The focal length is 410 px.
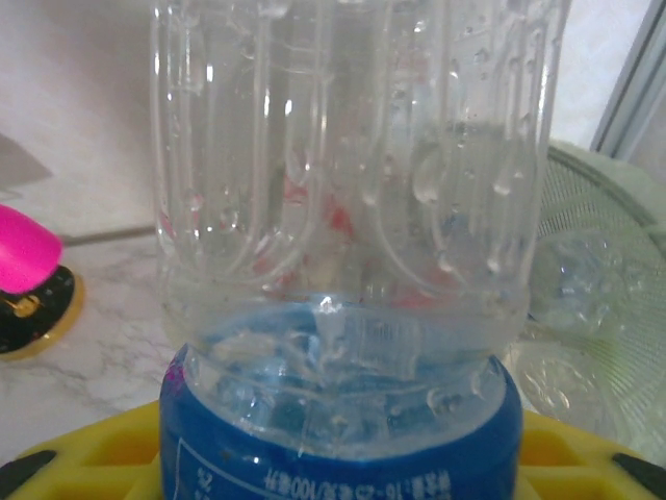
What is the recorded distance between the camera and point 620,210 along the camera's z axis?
0.239m

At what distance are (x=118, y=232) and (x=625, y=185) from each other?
70.9cm

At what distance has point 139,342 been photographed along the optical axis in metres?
0.562

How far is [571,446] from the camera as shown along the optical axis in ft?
0.224

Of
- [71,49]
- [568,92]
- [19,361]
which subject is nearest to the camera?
[71,49]

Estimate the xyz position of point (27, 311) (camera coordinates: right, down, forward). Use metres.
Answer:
(-0.451, 0.086, 0.599)

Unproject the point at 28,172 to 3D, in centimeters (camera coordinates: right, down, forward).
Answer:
(-44.1, -11.8, 58.9)

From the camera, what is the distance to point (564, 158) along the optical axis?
26.4 cm

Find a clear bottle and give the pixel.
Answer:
(343,208)

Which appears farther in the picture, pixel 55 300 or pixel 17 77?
pixel 55 300

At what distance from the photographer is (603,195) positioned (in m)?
0.248

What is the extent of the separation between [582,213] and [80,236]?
74.6 cm

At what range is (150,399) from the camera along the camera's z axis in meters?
0.511

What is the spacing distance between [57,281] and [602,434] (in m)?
0.704

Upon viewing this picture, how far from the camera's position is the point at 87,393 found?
0.530 meters

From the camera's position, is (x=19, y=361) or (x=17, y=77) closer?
(x=17, y=77)

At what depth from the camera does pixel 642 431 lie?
0.574 feet
